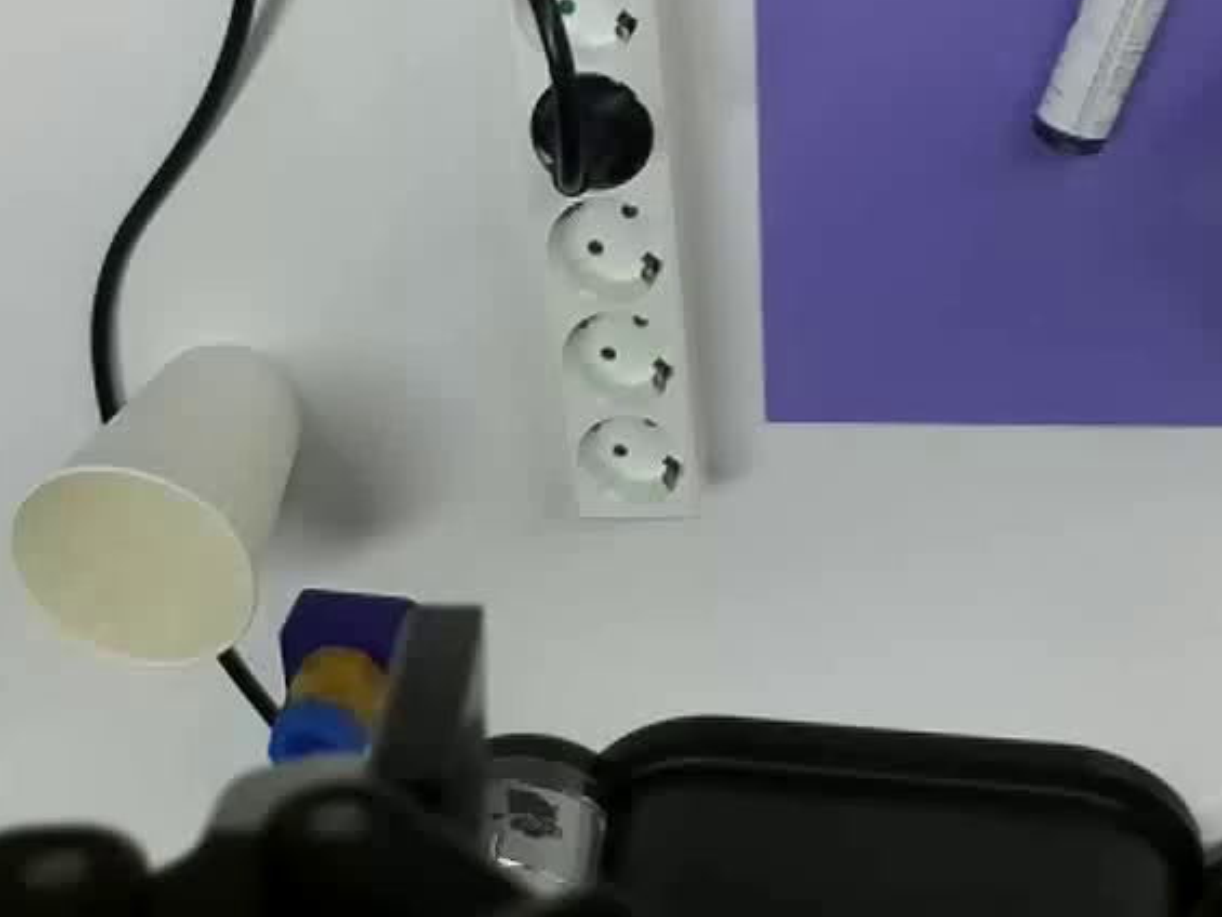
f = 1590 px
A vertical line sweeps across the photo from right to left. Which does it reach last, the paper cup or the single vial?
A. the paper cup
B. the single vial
A
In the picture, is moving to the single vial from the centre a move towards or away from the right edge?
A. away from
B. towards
B
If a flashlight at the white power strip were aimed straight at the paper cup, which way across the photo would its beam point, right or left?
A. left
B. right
A
